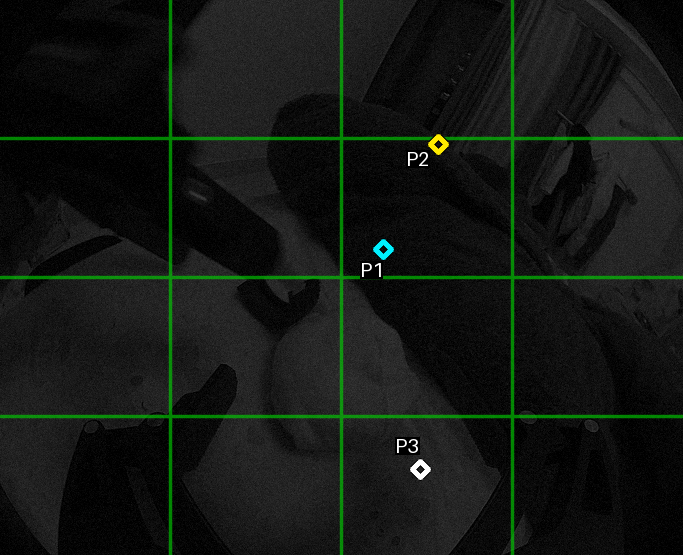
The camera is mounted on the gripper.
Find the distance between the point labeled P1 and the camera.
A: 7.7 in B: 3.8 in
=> A
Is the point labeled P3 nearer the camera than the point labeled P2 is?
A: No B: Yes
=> B
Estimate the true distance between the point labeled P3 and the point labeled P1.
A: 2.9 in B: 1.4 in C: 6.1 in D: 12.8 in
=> C
